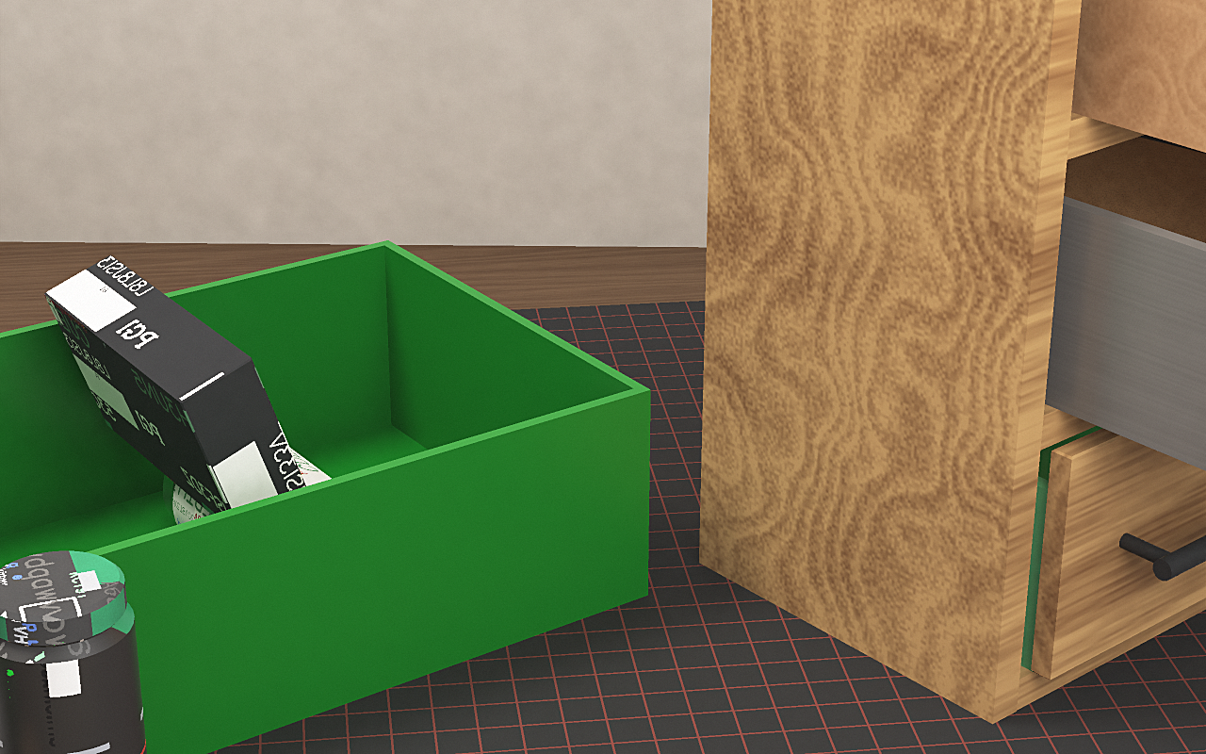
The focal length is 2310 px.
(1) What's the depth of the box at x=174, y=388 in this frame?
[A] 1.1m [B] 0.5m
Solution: [A] 1.1m
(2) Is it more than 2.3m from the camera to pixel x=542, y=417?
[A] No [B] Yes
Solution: [A] No
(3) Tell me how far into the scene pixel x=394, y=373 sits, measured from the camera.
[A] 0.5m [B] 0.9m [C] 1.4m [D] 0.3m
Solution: [C] 1.4m
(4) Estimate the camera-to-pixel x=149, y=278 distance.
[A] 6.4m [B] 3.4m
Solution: [B] 3.4m
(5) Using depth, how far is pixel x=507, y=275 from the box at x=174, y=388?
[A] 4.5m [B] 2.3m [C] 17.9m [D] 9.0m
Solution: [B] 2.3m
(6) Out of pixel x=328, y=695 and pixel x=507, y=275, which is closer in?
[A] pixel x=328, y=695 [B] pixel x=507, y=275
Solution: [A] pixel x=328, y=695
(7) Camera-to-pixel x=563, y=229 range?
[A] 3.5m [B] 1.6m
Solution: [A] 3.5m
